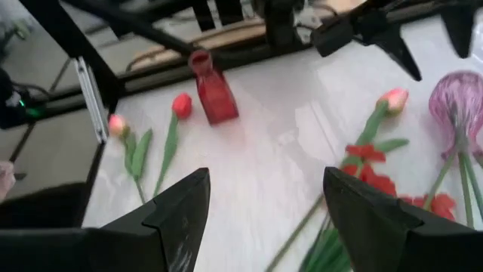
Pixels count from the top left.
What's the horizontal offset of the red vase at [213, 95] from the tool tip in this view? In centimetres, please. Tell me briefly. 5.9 cm left, approximately.
